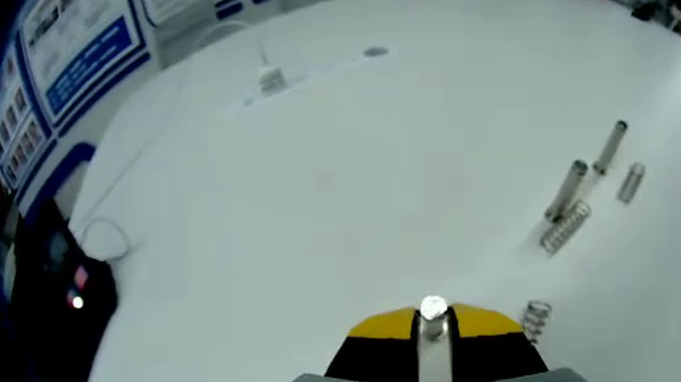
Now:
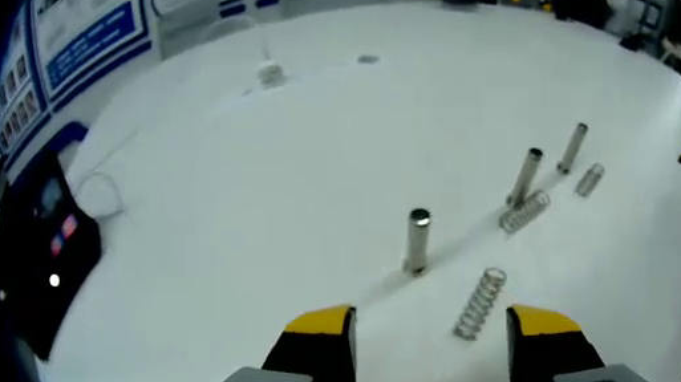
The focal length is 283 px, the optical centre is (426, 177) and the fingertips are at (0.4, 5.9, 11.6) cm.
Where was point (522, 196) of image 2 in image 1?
[561, 210]
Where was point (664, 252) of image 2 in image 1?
out of view
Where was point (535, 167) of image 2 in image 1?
[579, 181]
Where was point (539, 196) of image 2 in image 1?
[579, 207]
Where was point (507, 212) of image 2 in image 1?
[548, 230]
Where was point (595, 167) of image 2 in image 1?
[636, 167]
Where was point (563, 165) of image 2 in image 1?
[599, 165]
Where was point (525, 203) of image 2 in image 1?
[565, 217]
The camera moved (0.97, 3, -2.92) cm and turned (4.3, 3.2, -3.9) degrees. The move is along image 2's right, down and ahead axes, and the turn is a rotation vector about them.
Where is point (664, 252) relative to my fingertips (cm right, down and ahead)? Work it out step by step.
Match in image 1: out of view, so can't triangulate
Depth ~ 20.0 cm
Right of the camera ~ 23.8 cm
Down from the camera ~ 7.5 cm
From the fingertips = (right, down, depth) - fingertips = (23.8, 7.5, 20.0) - (0.4, 5.9, 11.6) = (23.4, 1.6, 8.4) cm
Is that point where the fingertips would close? no
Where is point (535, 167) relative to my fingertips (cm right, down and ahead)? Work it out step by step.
Match in image 1: (579, 181)
Lens distortion: large, but it mostly cancels out here
Without the rotation = (579, 181) rotated by (-4.3, -3.2, 3.9) degrees = (559, 212)
Disparity in y = 212 - 167 = 45 px
Pixels from centre = 212 - 177 = 35 px
Depth = (focal length * move down - pixels from centre * move ahead) / disparity = (283 * 3 - 35 * (-2.92)) / 45 = (849 - (-102.2)) / 45 = 951.2 / 45 = 21.1 cm
Right of the camera ~ 8.6 cm
Down from the camera ~ -0.8 cm
From the fingertips = (right, down, depth) - fingertips = (8.6, -0.8, 21.1) - (0.4, 5.9, 11.6) = (8.2, -6.7, 9.5) cm
Is that point where the fingertips would close? no
